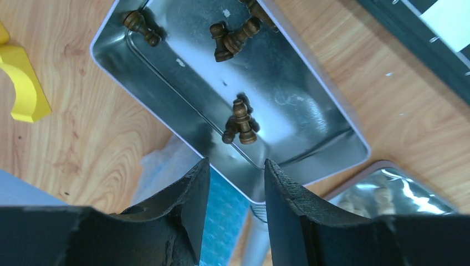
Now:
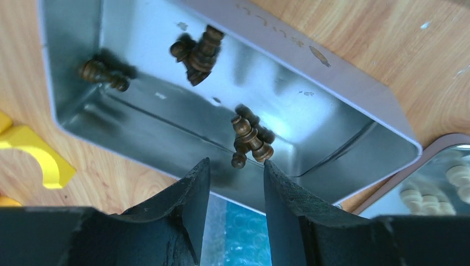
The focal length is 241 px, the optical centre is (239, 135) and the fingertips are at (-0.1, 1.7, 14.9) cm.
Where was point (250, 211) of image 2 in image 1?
[225, 182]
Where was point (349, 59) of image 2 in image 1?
[336, 81]
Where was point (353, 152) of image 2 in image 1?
[315, 156]
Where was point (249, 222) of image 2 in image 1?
[221, 191]
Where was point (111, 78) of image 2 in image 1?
[147, 32]
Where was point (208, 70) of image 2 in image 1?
[234, 53]
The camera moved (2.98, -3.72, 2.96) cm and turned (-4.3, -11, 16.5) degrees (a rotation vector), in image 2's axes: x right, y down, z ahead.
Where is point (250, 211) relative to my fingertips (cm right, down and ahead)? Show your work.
In image 1: (225, 182)
Lens distortion: small
Corrected for the turn = (225, 182) rotated by (4.3, 11, -16.5) degrees = (282, 159)
Parallax in y = 159 - 211 = -52 px
Pixels from centre = 159 - 135 = 24 px
Depth = (focal length × move down - pixels from centre × move ahead) / parallax = (241 × (-3.72) - 24 × 2.96) / (-52) = (-896.52 - 71.04) / (-52) = -967.56 / (-52) = 18.6 cm
Right of the camera = (x - centre x) × depth / focal length = (250 - 239) × 18.6 / 241 = 0.8 cm
Down from the camera = (y - centre y) × depth / focal length = (211 - 135) × 18.6 / 241 = 5.9 cm
From the fingertips = (right, down, depth) - fingertips = (0.8, 5.9, 18.6) - (-0.1, 1.7, 14.9) = (0.9, 4.2, 3.7) cm
Between the fingers? no
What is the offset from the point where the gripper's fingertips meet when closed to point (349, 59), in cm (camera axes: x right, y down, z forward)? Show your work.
In image 1: (336, 81)
Lens distortion: small
Corrected for the turn = (336, 81) rotated by (4.3, 11, -16.5) degrees = (372, 20)
Parallax in y = 20 - 59 = -39 px
Pixels from centre = 20 - 135 = -115 px
Depth = (focal length × move down - pixels from centre × move ahead) / parallax = (241 × (-3.72) - (-115) × 2.96) / (-39) = (-896.52 - (-340.4)) / (-39) = -556.12 / (-39) = 14.3 cm
Right of the camera = (x - centre x) × depth / focal length = (349 - 239) × 14.3 / 241 = 6.5 cm
Down from the camera = (y - centre y) × depth / focal length = (59 - 135) × 14.3 / 241 = -4.5 cm
From the fingertips = (right, down, depth) - fingertips = (6.5, -4.5, 14.3) - (-0.1, 1.7, 14.9) = (6.6, -6.2, -0.6) cm
Between the fingers? no
